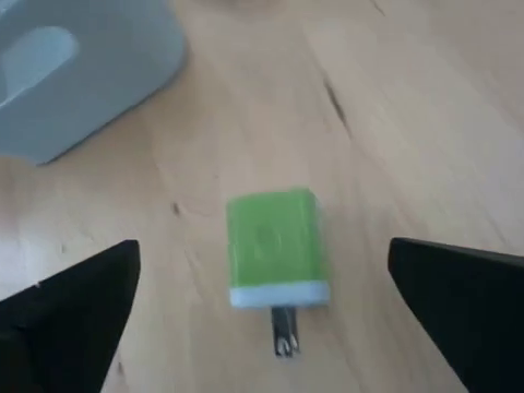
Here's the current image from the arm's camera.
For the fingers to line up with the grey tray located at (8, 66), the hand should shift 16.8 centimetres left.
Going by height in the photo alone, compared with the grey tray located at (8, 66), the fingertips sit lower.
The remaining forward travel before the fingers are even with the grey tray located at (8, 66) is 16.3 centimetres.
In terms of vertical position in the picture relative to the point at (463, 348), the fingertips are further up.
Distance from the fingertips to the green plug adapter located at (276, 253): 0.6 centimetres.
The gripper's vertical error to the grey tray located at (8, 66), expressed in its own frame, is 5.3 centimetres up.
